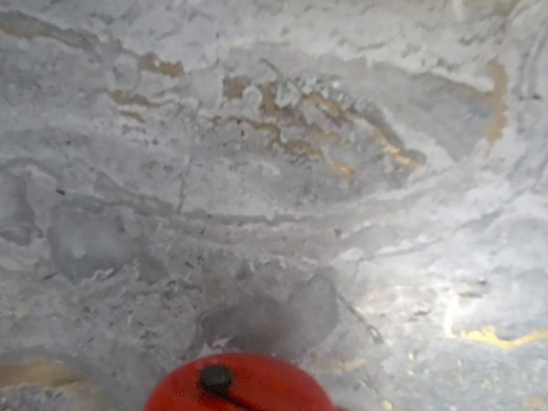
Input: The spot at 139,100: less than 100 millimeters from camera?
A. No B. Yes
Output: B.
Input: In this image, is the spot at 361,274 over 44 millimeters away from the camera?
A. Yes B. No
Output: A.
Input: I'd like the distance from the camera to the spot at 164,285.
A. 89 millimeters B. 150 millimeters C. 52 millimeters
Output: A.
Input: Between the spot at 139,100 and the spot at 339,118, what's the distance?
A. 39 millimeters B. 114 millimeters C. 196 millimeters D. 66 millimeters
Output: A.
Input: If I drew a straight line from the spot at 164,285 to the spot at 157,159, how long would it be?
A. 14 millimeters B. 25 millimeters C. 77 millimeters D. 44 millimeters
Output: B.
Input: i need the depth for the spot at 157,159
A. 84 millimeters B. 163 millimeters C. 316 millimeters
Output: A.
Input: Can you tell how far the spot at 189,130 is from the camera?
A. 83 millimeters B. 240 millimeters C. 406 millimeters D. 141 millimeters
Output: A.
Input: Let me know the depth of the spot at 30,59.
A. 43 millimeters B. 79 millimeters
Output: B.
